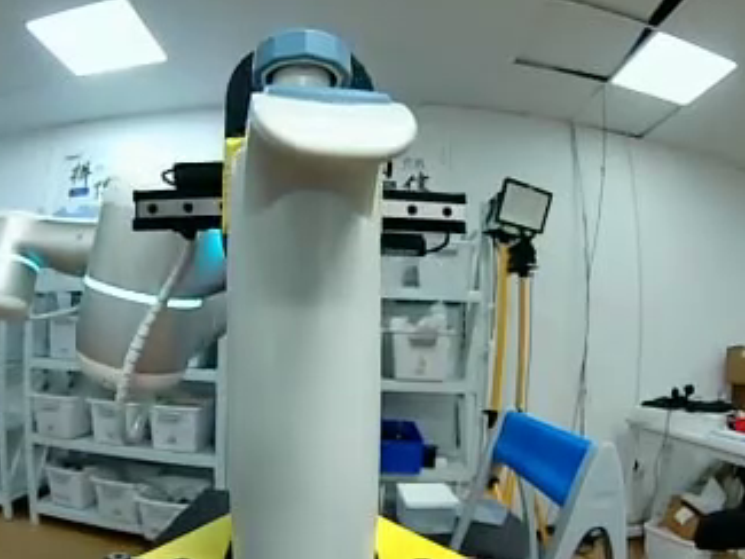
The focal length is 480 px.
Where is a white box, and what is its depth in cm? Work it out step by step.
Pixel: (182, 424)
Edges: (152, 427), (212, 427)
Apparent span = 212 - 152 = 60 px
True span ≈ 30.3 cm
Distance from the camera = focal length · true span / apparent span = 480 · 30.3 / 60 = 242.4 cm
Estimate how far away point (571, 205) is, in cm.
261.0
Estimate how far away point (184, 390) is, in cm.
271.8
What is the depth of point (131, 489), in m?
2.239
